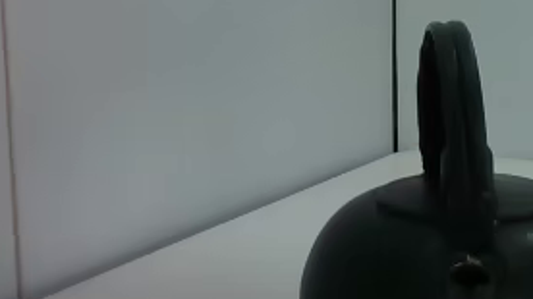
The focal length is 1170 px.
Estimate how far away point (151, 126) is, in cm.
70.2
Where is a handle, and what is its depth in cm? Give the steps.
Location: (458, 163)
Edge pixels: (436, 23), (469, 250)
Size in the image = √((469 - 436)² + (250 - 23)²) = 229 px
Physical size ≈ 8.3 cm
Depth = focal length × physical size / size in the image = 1170 × 8.3 / 229 = 42.4 cm
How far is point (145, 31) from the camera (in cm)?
68.9
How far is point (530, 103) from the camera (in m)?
0.90
